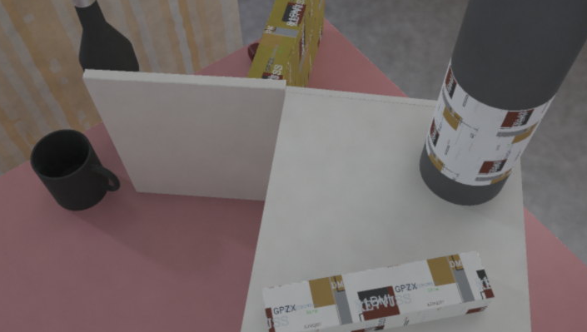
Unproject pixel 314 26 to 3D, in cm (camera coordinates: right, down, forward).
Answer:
(3.4, -23.0, 98.6)

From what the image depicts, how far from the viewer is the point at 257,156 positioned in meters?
0.808

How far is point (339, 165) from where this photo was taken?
62.6cm

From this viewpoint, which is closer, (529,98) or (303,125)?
(529,98)

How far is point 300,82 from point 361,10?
1389 mm

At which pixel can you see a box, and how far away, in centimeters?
(375, 299), 50.9 centimeters

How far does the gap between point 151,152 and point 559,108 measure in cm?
160.3

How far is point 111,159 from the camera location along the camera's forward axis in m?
0.960

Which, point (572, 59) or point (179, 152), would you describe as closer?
point (572, 59)

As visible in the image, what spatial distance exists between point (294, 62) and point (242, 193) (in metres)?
0.209

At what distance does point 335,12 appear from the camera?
7.394 ft

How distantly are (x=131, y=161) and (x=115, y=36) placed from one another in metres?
0.175

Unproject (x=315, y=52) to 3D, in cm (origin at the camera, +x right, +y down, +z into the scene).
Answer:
(4.0, -20.2, 106.7)

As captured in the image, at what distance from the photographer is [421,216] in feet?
1.945

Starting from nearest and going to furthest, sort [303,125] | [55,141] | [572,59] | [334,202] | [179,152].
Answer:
1. [572,59]
2. [334,202]
3. [303,125]
4. [179,152]
5. [55,141]

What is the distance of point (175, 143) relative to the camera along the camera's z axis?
798 millimetres

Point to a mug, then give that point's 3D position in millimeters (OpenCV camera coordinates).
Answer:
[65, 161], at (-358, -8, 931)

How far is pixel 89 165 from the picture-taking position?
0.854 m

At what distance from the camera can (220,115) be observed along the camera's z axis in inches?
28.95
